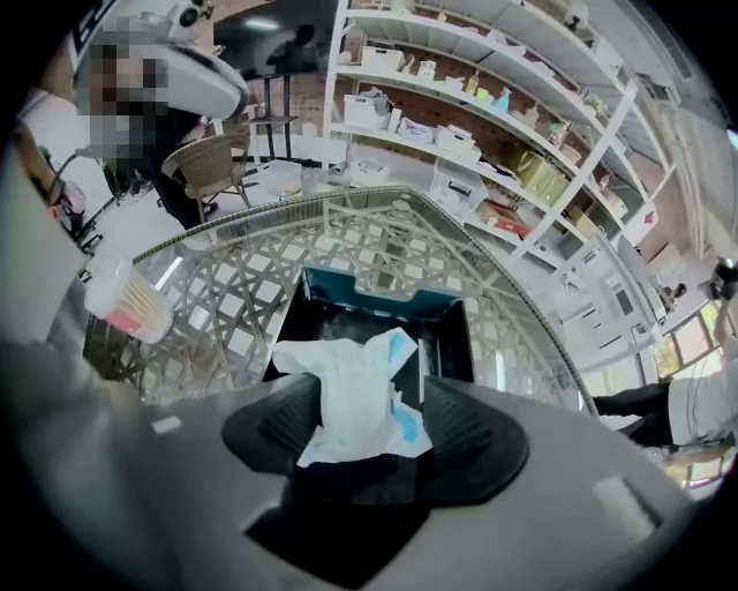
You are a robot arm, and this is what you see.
As seen in the photo, which lies farther from the camera: the point at (336,239) or the point at (379,169)? -> The point at (379,169) is the farther one.
which of the point at (451,306) and the point at (339,181) does the camera see from farther away -> Looks like the point at (339,181).
Of the point at (513,371) and the point at (487,308), which is a longer way from the camera? -> The point at (487,308) is the farther one.
How far is the point at (502,367) from where the picture was taken? -> Its depth is about 17.3 centimetres.
